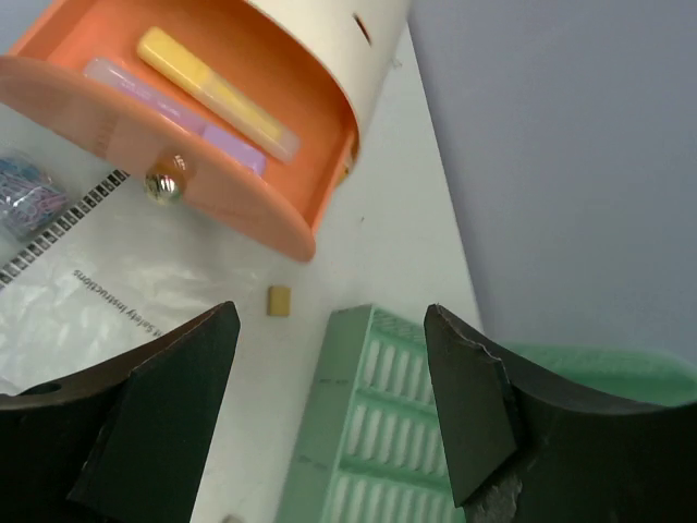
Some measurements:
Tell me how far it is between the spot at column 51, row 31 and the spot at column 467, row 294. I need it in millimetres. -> approximately 550mm
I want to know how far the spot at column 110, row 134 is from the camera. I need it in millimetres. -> approximately 234mm
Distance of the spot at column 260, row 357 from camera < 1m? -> yes
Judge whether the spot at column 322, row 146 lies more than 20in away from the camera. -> no
